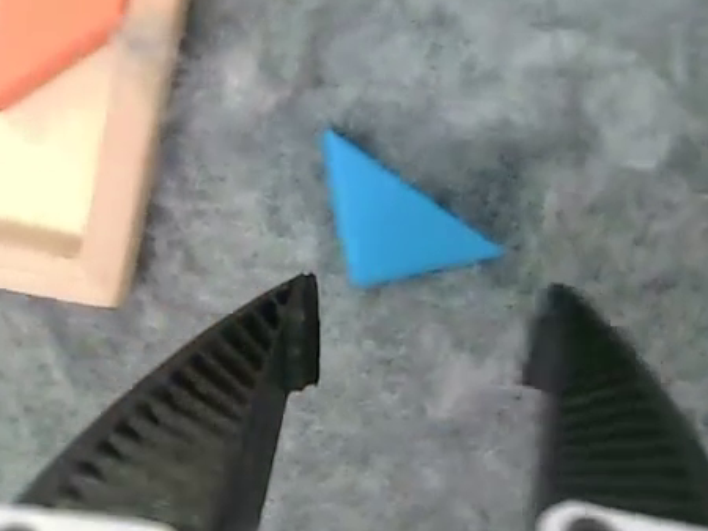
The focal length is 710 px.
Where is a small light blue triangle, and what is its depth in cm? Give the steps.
Location: (390, 222)
Opposite edges: (351, 281), (416, 188)
Size in the image = √((416 − 351)² + (281 − 188)²) = 113 px
Actual size ≈ 2.4 cm
Distance from the camera = focal length × actual size / size in the image = 710 × 2.4 / 113 = 15.1 cm
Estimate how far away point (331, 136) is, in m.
0.15
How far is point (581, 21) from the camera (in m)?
0.16
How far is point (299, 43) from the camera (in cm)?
15.6
